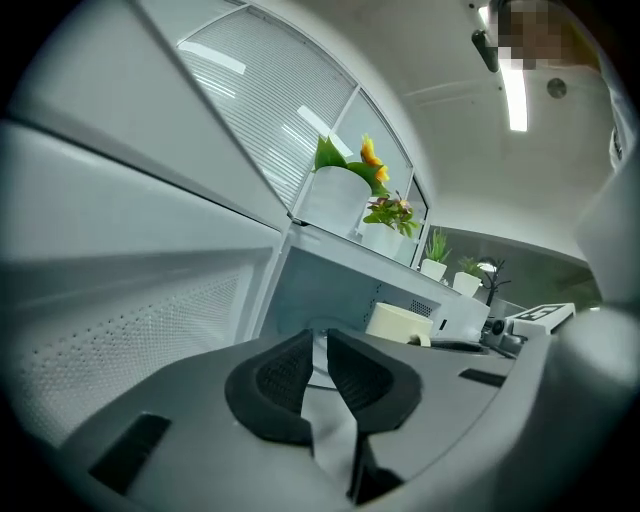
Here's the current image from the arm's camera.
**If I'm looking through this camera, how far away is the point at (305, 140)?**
75 cm

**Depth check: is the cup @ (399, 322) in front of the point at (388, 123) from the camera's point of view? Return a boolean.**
true

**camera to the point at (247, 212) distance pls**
7 cm

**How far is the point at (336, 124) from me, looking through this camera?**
83 cm

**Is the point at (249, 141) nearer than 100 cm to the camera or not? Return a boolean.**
true

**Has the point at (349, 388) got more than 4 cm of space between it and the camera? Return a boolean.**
true

